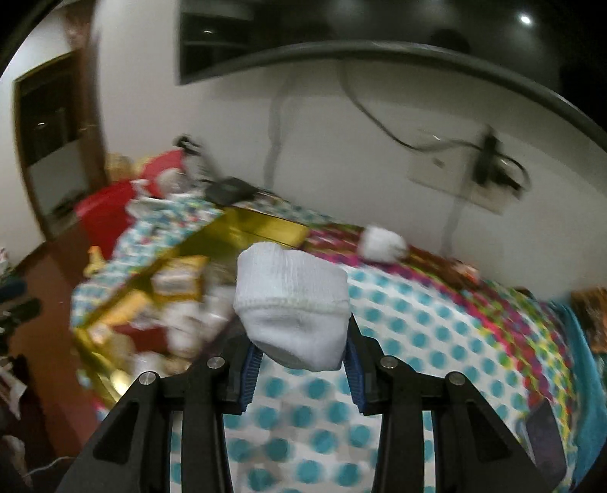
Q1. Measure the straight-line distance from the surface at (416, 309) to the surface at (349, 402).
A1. 6.1 inches

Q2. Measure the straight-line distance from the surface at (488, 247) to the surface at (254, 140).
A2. 20.6 inches

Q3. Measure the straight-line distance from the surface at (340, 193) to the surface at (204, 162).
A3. 16.4 inches

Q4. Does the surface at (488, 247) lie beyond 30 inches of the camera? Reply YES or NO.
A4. NO

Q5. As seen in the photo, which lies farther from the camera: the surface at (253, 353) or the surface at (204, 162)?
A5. the surface at (204, 162)

